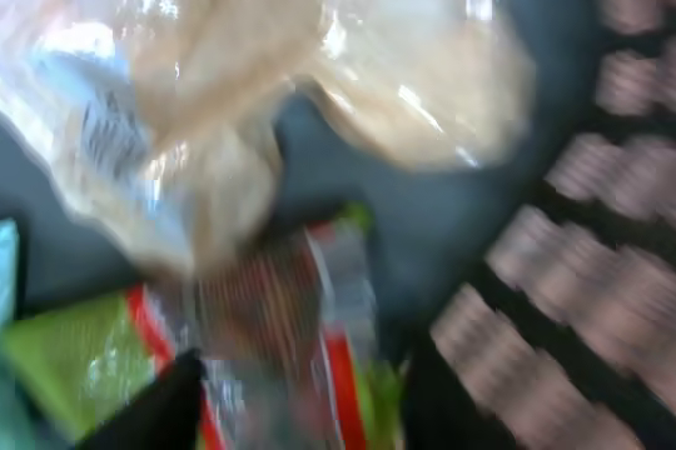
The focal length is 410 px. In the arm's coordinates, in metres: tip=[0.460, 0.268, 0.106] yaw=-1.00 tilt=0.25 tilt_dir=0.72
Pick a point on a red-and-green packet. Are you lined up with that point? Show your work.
Red-and-green packet: pixel (314, 314)
Spot straight below the gripper: (299, 284)
Offset right in the picture: about 0.006 m
Offset up in the picture: about -0.011 m
Picture right, in the arm's axes = (cos(yaw), sin(yaw)) = (cos(-1.00), sin(-1.00)) = (0.540, -0.841)
Picture up, in the arm's axes = (-sin(yaw), cos(yaw)) = (0.841, 0.540)
Move = offset right * picture right + offset up * picture up = 0.006 * (0.540, -0.841) + (-0.011) * (0.841, 0.540) = (-0.006, -0.011) m
Goal = tip + move = (0.460, 0.268) + (-0.006, -0.011) = (0.454, 0.257) m
Distance to move = sqrt((-0.006)^2 + (-0.011)^2) = 0.013 m
Lined up (within 0.02 m)? 0.013 < 0.02, so yes
